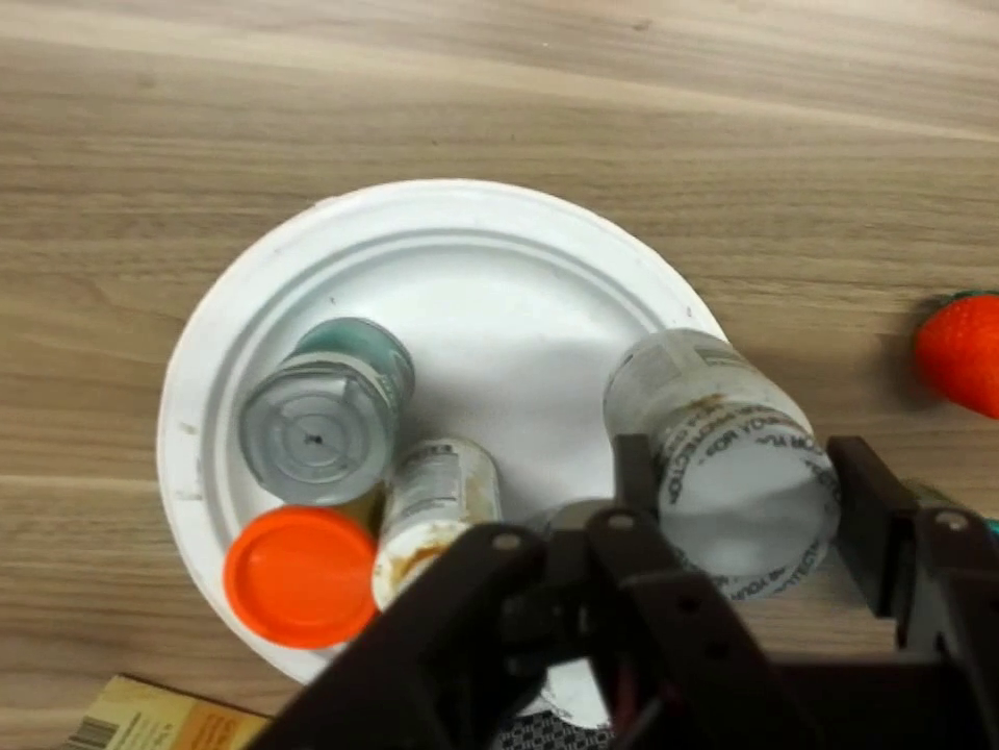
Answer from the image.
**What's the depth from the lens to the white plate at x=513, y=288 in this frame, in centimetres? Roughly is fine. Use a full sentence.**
Along the camera's viewing axis, the white plate at x=513, y=288 is 28 centimetres out.

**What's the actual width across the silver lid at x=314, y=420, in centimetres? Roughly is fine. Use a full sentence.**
A gripper closing on the silver lid at x=314, y=420 needs an opening of about 4 centimetres.

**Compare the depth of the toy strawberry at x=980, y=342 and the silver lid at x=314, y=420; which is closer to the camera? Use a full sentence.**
Between the silver lid at x=314, y=420 and the toy strawberry at x=980, y=342, the nearer to the camera turns out to be the silver lid.

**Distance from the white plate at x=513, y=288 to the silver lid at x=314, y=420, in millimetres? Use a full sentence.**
The actual distance between the silver lid at x=314, y=420 and the white plate at x=513, y=288 is close to 90 millimetres.

